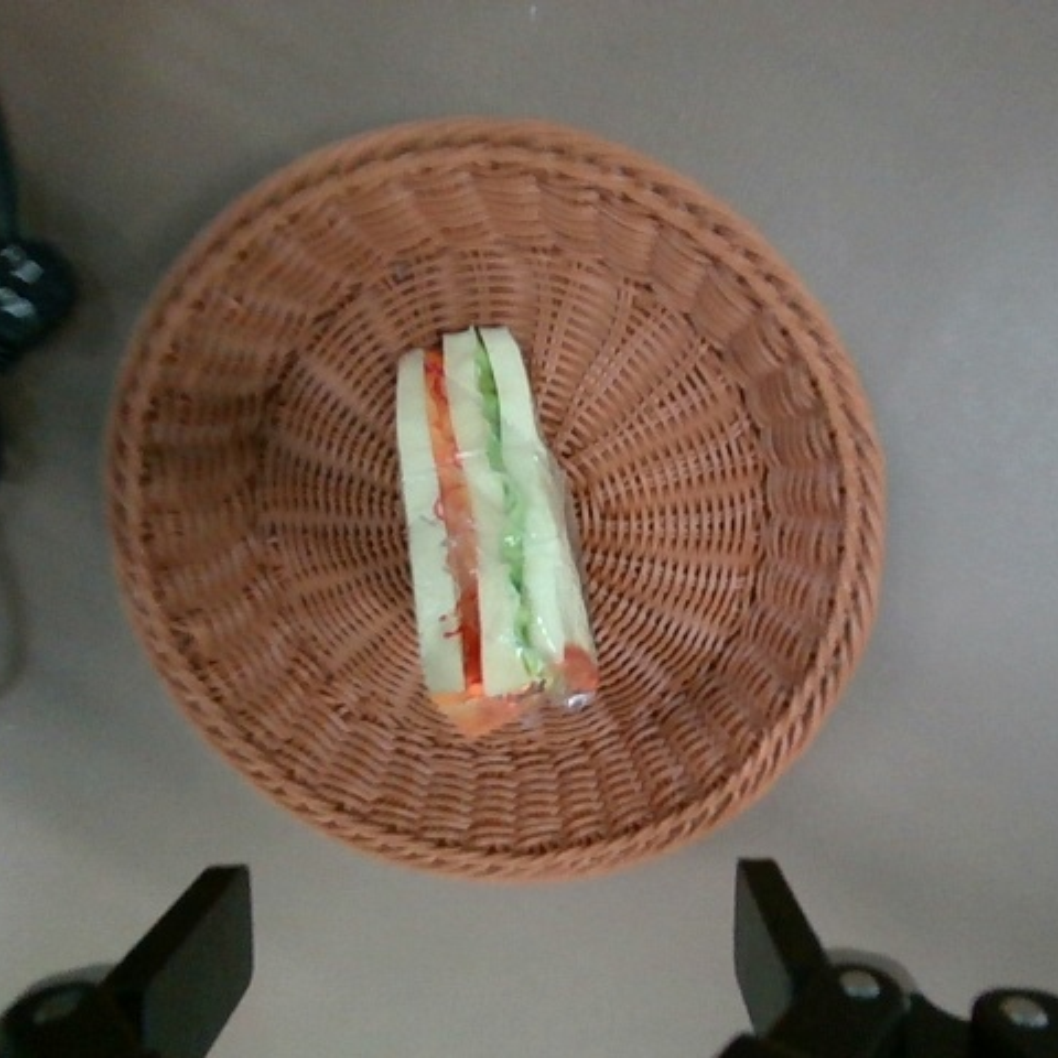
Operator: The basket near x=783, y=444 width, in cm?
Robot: roughly 28.8 centimetres
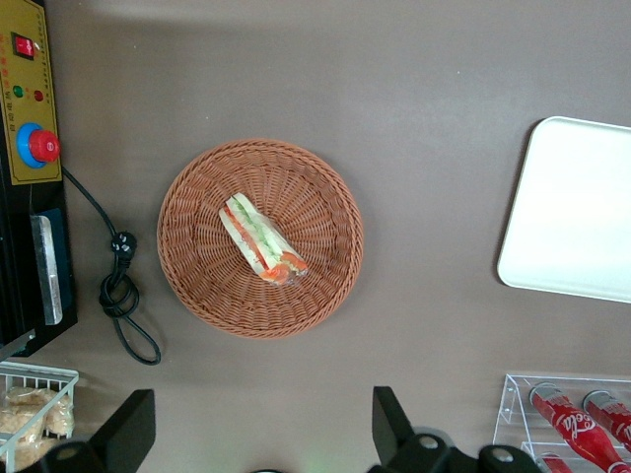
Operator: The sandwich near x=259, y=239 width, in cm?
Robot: roughly 5.5 centimetres
